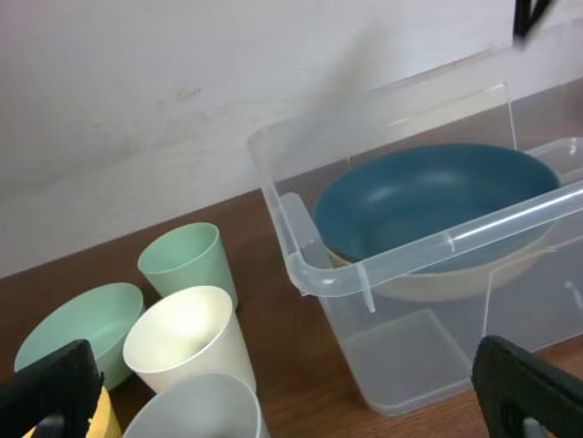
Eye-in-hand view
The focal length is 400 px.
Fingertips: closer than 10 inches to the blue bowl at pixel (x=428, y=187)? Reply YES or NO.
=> NO
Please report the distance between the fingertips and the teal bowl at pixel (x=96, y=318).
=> about 15.2 inches
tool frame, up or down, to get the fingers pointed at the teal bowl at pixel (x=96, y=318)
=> down
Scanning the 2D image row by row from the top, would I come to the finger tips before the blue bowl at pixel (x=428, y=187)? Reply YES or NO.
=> NO
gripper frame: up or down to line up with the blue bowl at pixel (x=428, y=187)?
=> down
